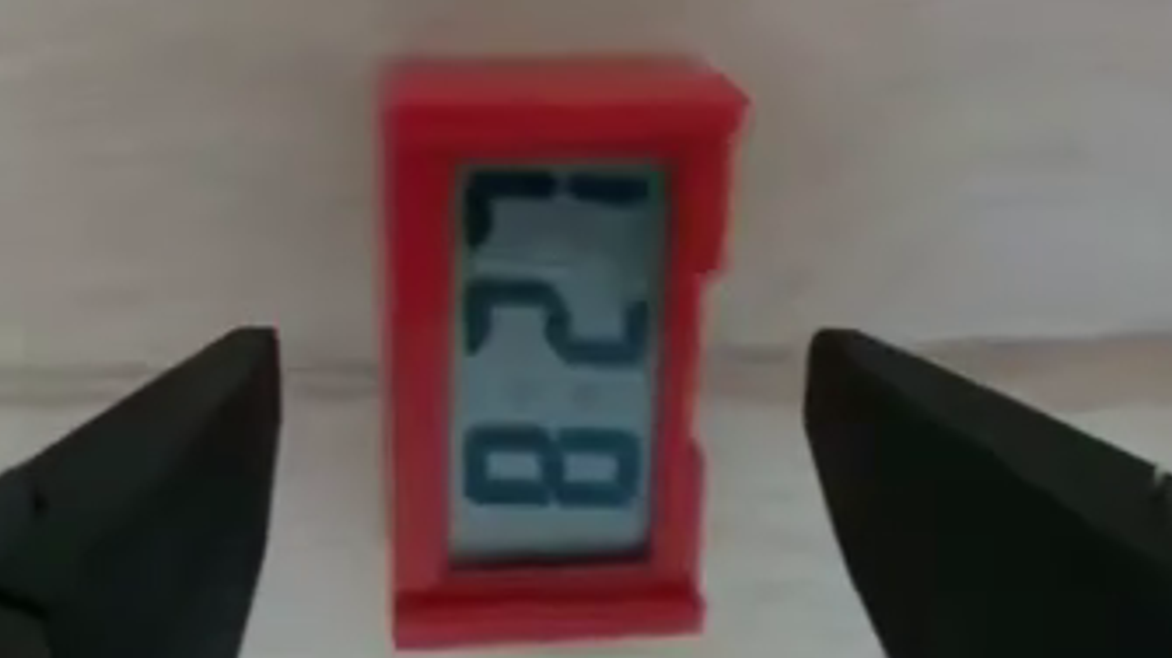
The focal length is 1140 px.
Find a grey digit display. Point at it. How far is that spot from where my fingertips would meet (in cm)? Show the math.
Where the fingertips would meet: pixel (541, 368), depth ≈ 11.0 cm
Grey digit display: pixel (561, 222), depth ≈ 11.1 cm
Ahead = object depth - fingertip depth = 11.1 - 11.0 = 0.1 cm
Right of the fingertips ≈ 0.2 cm
Down from the fingertips ≈ -1.4 cm
Total distance = sqrt(ahead^2 + right^2 + down^2) = sqrt(0.1^2 + 0.2^2 + (-1.4)^2) = 1.4 cm
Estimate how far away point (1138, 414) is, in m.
0.138
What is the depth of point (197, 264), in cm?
12.7
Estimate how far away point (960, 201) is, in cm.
12.8
